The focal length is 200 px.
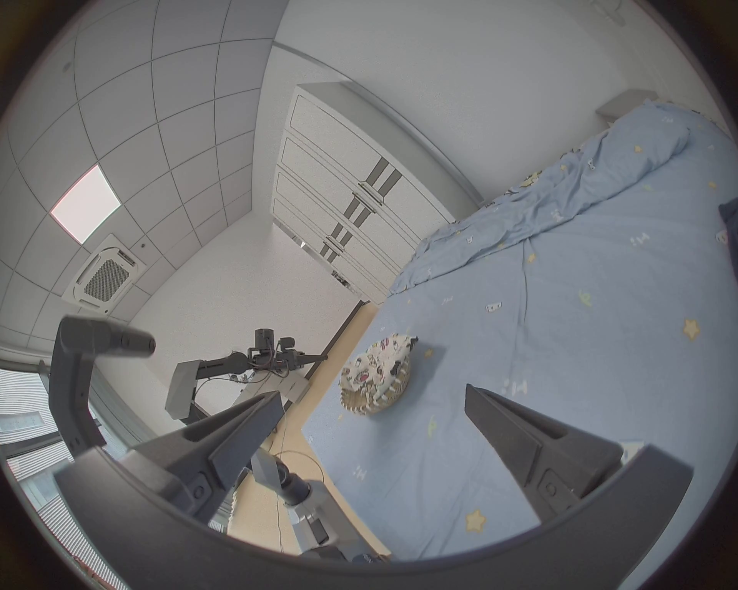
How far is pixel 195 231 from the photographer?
2.47 metres

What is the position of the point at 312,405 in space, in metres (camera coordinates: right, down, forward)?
(-0.777, 1.526, 2.507)

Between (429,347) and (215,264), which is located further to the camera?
(215,264)

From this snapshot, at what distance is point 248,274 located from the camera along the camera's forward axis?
3243 millimetres

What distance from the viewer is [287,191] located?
1837 mm

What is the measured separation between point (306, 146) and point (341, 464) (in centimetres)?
194.7

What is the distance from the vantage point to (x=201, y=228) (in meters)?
2.53

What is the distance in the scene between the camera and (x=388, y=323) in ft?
3.37

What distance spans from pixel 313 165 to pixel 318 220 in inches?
23.32

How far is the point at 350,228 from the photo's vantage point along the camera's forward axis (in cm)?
181.7

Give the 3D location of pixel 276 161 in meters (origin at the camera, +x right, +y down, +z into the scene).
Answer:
(-1.238, -1.813, 2.219)

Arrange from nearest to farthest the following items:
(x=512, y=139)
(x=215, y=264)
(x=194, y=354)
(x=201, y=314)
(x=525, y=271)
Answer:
(x=525, y=271) < (x=512, y=139) < (x=194, y=354) < (x=201, y=314) < (x=215, y=264)

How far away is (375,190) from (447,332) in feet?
3.97

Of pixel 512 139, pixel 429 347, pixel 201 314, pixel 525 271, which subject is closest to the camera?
pixel 525 271

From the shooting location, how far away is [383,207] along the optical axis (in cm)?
146.3

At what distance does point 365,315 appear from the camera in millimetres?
3688

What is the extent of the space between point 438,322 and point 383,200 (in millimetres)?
1107

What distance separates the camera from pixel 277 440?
2.44m

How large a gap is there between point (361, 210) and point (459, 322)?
1.33 meters

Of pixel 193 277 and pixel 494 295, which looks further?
pixel 193 277

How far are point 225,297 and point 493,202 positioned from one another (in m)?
3.80

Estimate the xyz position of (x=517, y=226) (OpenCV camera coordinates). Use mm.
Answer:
(527, -245, 580)

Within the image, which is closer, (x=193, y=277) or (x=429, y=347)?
(x=429, y=347)
